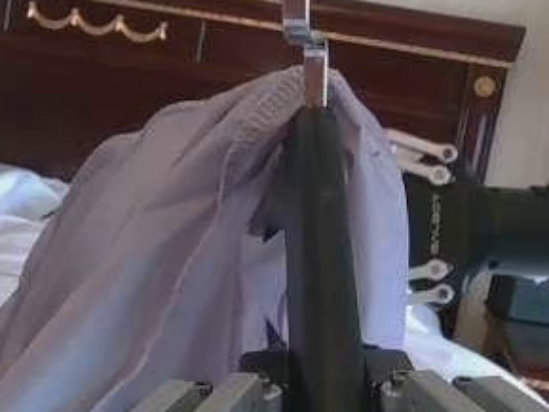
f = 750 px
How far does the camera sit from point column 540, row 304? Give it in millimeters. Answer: Point column 540, row 304 sits 1501 mm from the camera.
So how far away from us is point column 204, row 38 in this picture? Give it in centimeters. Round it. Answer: From the viewpoint of this photo, point column 204, row 38 is 175 cm away.
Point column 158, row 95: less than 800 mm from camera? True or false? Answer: False
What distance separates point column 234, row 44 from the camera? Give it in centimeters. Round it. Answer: Point column 234, row 44 has a depth from the camera of 174 cm.
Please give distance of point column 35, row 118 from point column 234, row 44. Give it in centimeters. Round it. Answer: The vector from point column 35, row 118 to point column 234, row 44 has a length of 53 cm.
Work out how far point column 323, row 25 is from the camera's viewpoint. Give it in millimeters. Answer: Point column 323, row 25 has a depth from the camera of 1698 mm.
